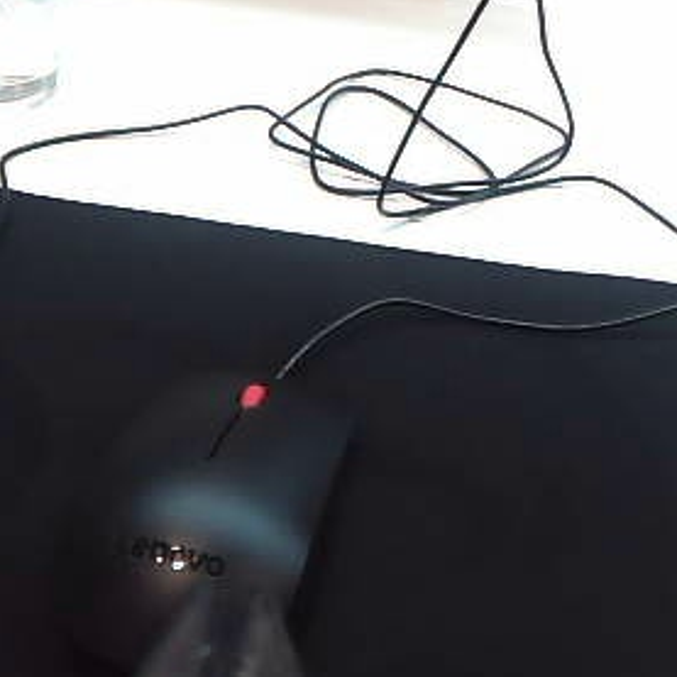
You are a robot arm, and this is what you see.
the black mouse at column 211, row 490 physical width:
5.9 cm
